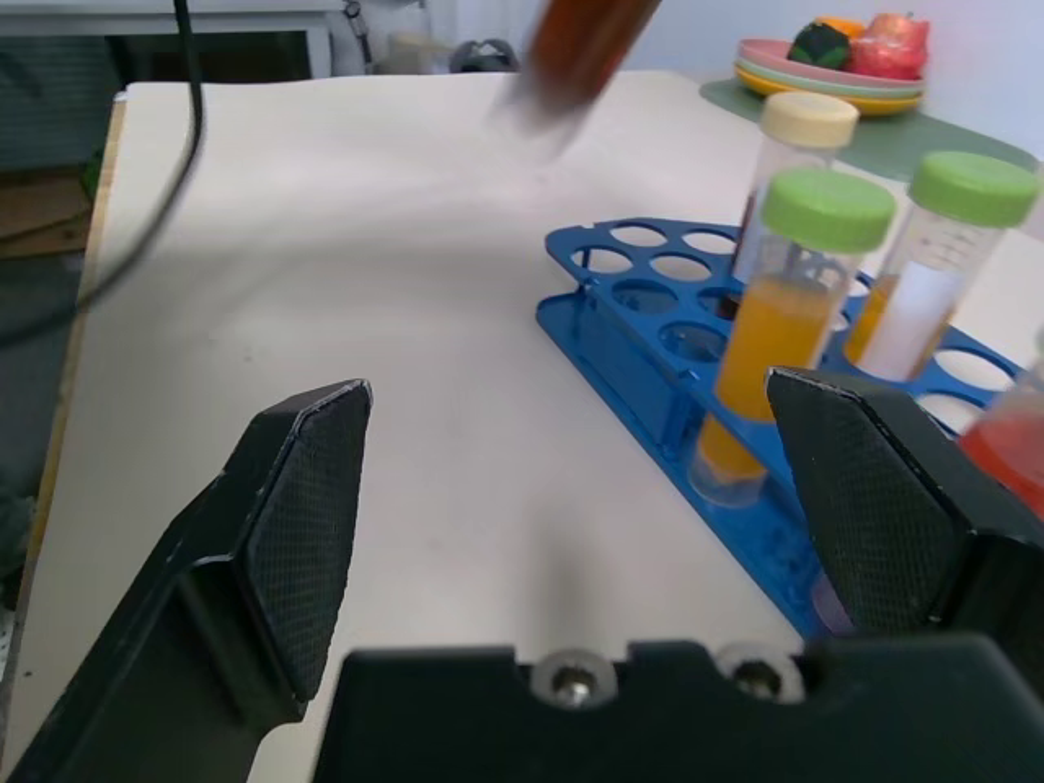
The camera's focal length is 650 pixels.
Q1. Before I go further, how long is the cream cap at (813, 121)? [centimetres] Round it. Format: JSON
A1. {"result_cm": 4}

